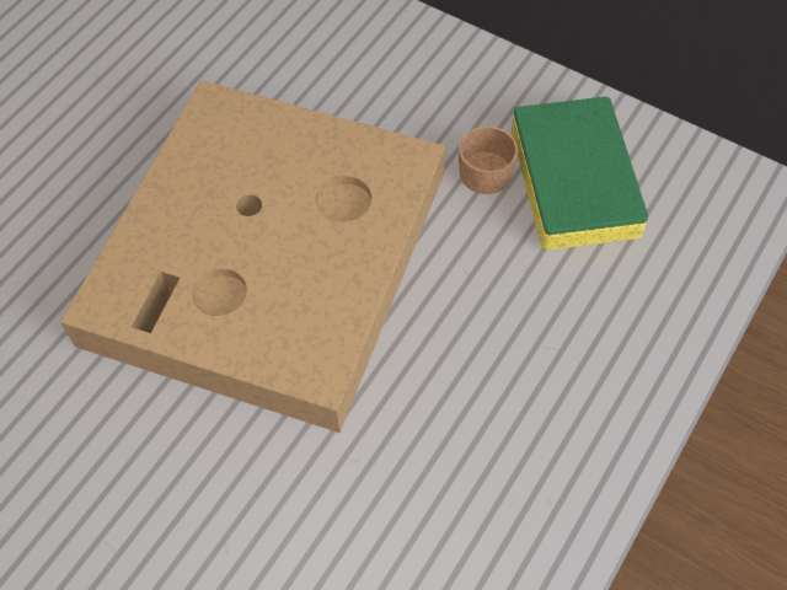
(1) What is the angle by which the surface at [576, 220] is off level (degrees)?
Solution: 2
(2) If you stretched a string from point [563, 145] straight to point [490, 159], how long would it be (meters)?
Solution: 0.056
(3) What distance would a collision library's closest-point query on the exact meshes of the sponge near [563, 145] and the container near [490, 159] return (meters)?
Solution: 0.005
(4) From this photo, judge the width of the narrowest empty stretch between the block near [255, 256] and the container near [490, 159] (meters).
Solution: 0.010
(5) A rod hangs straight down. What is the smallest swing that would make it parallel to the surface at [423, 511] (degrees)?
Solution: 90
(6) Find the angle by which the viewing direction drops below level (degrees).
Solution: 60
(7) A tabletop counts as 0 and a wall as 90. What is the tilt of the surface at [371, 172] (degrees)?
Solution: 0
